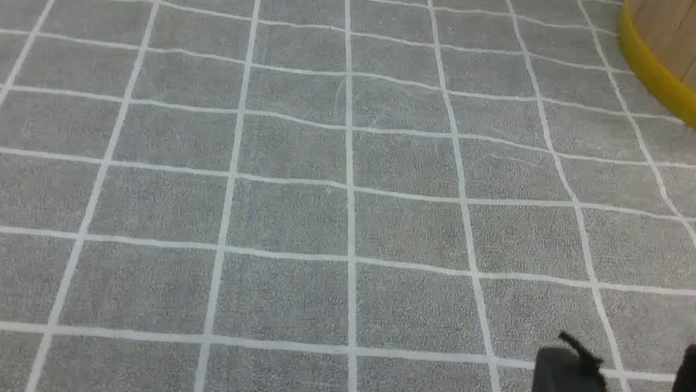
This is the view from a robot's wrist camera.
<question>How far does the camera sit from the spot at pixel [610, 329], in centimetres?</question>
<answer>Maybe 25.5 centimetres.</answer>
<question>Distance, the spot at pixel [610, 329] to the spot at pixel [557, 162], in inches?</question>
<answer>It's about 3.5 inches.</answer>
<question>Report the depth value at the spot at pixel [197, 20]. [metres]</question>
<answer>Maybe 0.349 metres.</answer>
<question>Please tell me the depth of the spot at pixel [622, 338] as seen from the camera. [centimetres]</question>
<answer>That's 25.4 centimetres.</answer>
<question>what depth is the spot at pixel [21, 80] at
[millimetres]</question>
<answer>It's roughly 295 millimetres from the lens.</answer>
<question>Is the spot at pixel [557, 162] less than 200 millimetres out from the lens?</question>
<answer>nope</answer>
